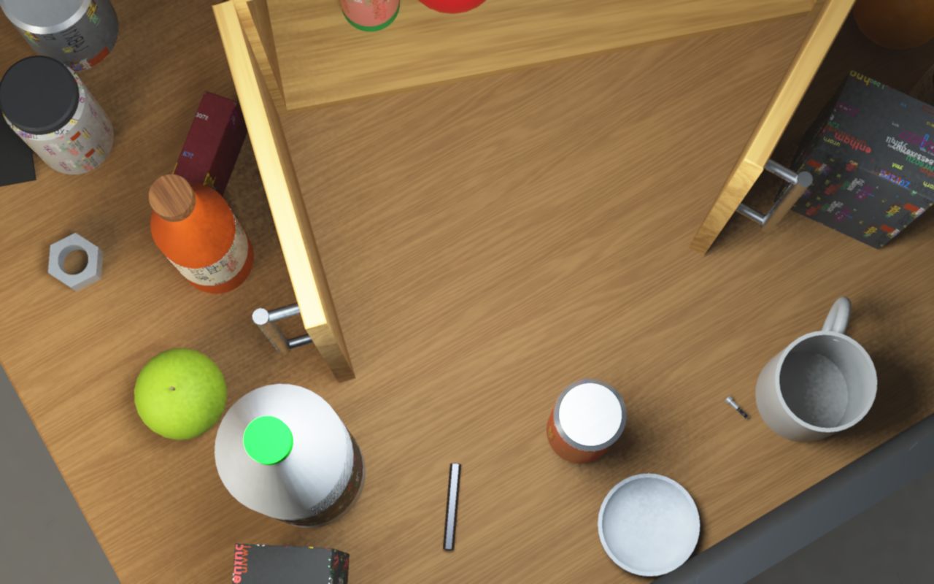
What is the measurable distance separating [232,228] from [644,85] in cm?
37.7

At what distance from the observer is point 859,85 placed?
1.299m

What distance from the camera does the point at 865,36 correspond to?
1494 mm

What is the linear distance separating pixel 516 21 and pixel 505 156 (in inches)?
4.39

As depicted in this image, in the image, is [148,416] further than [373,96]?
No

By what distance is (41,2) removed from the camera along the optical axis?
1385 mm

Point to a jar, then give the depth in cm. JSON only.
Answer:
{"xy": [55, 114], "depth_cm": 134.2}

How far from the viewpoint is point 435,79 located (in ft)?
4.832

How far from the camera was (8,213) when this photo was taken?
4.825ft

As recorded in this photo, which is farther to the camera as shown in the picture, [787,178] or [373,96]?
[373,96]

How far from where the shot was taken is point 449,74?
58.01 inches

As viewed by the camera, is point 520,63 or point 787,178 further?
point 520,63

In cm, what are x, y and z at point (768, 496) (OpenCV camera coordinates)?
(24.0, 16.2, 143.2)

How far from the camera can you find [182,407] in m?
1.380

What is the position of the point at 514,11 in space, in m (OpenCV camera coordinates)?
(0.039, -0.231, 1.482)

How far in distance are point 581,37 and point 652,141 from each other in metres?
0.103

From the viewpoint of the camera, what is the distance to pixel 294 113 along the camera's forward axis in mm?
1483

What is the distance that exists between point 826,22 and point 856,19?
0.977 feet
